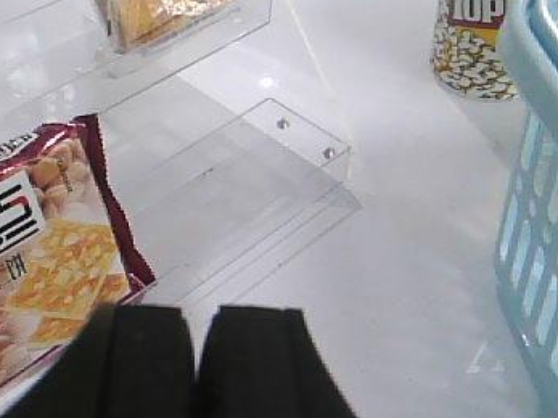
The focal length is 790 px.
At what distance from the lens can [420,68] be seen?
2.193ft

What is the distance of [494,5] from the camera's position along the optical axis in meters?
0.58

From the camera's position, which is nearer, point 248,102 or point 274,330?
point 274,330

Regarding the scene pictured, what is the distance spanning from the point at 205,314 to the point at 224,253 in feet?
0.17

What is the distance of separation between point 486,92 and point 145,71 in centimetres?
29.4

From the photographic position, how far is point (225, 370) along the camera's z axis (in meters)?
0.10

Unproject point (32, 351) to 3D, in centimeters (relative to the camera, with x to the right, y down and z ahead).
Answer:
(-13.1, 7.6, 41.2)

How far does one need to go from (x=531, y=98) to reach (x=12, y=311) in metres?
0.27

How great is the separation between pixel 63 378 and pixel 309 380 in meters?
0.03

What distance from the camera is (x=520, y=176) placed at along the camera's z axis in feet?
1.44

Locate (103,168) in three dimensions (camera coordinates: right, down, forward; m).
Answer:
(-0.094, -0.022, 0.417)

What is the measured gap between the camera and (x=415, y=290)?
1.648 ft

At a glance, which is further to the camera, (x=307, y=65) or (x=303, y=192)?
(x=307, y=65)

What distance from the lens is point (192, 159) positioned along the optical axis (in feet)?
1.89

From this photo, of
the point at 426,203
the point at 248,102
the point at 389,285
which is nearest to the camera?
the point at 389,285

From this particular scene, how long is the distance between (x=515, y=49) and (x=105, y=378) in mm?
321

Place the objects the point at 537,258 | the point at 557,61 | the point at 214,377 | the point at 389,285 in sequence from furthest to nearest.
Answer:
1. the point at 389,285
2. the point at 537,258
3. the point at 557,61
4. the point at 214,377

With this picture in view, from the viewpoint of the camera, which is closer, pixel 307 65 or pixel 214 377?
pixel 214 377

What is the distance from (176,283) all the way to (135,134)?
5.93 inches

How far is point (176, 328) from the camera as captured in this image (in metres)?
0.11

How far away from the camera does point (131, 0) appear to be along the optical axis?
44.7 cm

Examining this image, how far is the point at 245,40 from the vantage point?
0.69 metres

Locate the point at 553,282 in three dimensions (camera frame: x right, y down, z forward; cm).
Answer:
(13.7, 3.6, 41.6)
